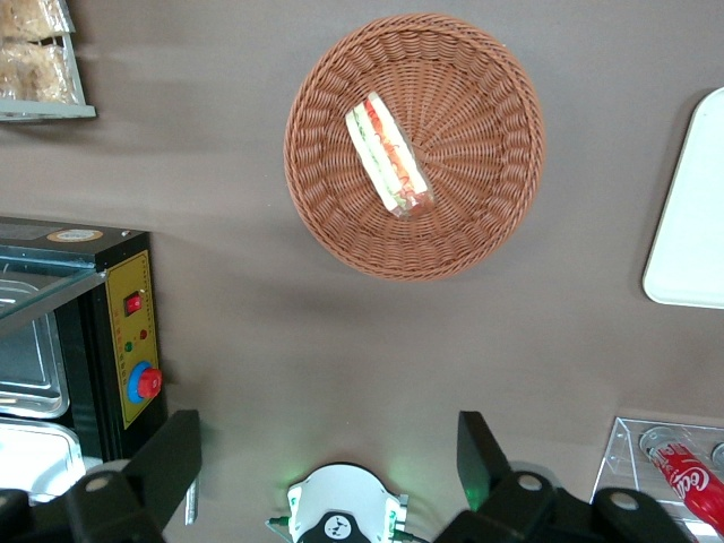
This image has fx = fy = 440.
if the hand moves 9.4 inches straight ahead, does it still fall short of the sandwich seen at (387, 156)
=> yes
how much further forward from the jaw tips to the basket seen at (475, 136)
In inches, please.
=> Close to 15.4 inches.
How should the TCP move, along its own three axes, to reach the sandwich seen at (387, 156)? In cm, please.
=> In the gripper frame, the offset from the fingertips to the sandwich seen at (387, 156) is 3.7 centimeters to the right, 12.7 centimeters up and 31.7 centimeters forward.
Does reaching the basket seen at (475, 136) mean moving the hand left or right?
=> Right, that's it.
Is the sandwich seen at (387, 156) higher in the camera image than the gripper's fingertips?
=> Yes.
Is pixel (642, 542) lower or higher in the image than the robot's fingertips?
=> Pixel (642, 542) is lower in the image.
